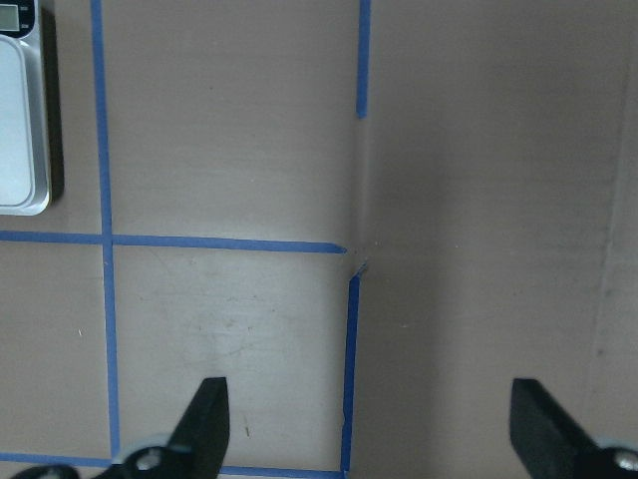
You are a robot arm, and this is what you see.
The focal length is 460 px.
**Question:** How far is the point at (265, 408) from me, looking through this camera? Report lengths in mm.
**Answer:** Somewhere near 465 mm.

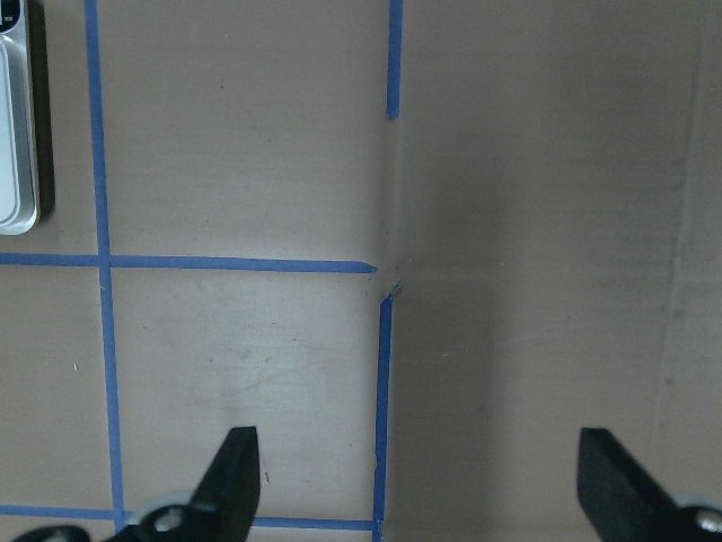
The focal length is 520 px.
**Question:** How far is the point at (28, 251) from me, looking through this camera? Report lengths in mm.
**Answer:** Somewhere near 440 mm.

